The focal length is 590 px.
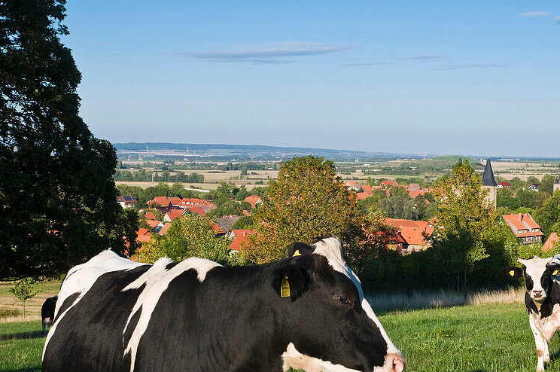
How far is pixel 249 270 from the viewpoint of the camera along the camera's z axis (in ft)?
13.9

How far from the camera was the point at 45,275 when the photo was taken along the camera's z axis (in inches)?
809

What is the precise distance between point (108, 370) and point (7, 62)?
16902 millimetres

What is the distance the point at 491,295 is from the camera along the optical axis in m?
30.3

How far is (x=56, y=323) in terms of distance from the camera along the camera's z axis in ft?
18.0

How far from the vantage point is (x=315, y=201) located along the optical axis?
42.3 metres

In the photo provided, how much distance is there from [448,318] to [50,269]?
13.5m

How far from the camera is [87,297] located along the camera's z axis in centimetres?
529

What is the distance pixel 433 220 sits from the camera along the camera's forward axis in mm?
53865

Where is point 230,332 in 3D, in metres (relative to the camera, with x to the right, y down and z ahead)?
(-0.33, 0.99, 3.94)

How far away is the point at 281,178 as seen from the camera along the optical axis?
42.7m

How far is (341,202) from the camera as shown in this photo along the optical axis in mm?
42939

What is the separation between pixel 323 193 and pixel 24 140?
2542cm

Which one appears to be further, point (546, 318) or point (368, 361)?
point (546, 318)

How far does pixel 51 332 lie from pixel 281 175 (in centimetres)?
3737

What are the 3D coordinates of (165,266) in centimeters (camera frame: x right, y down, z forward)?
(-94, 67, 488)

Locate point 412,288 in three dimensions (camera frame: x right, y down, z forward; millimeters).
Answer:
(11911, 9209, 51545)

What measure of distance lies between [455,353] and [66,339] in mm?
9076

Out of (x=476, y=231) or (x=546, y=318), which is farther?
(x=476, y=231)

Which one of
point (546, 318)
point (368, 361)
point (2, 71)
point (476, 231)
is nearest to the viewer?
point (368, 361)

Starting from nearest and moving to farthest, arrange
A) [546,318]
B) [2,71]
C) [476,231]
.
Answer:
[546,318]
[2,71]
[476,231]

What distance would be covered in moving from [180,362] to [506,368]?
28.1ft

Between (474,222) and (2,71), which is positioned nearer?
(2,71)
